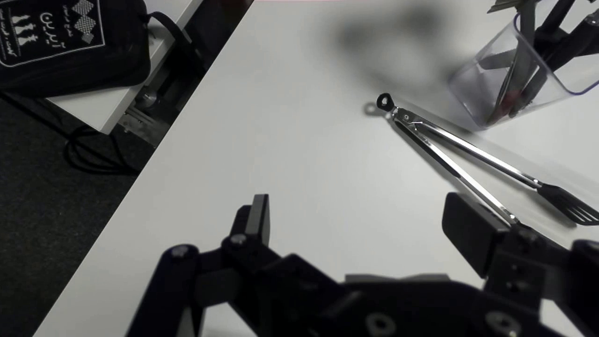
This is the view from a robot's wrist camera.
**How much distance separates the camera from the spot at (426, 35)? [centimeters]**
50.7

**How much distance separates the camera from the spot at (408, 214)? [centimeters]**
47.0

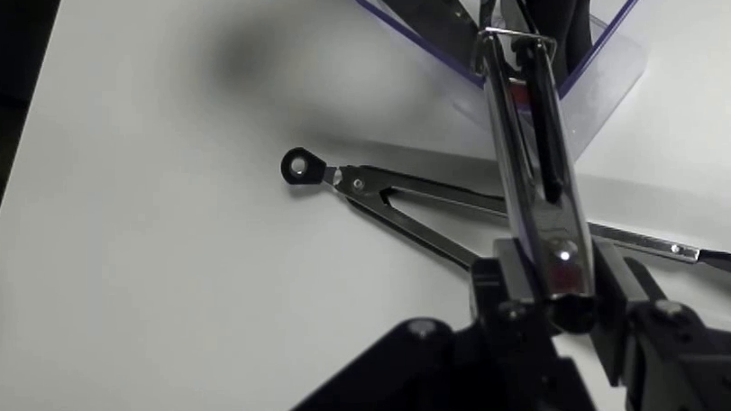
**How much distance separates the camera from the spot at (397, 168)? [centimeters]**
41.3

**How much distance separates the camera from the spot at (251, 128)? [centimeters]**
45.7

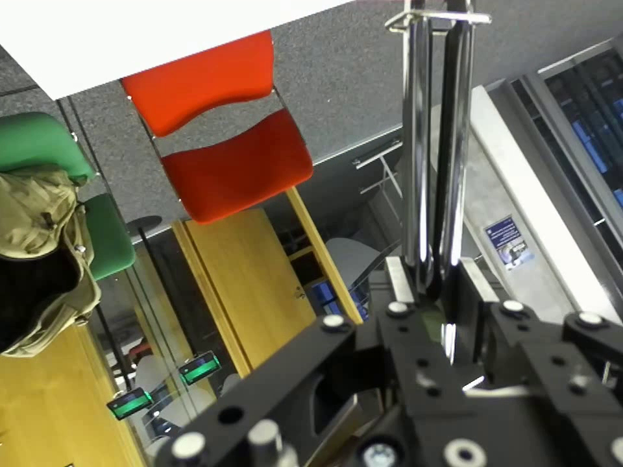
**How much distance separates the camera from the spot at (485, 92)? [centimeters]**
411.0

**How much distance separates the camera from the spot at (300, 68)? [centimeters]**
246.8

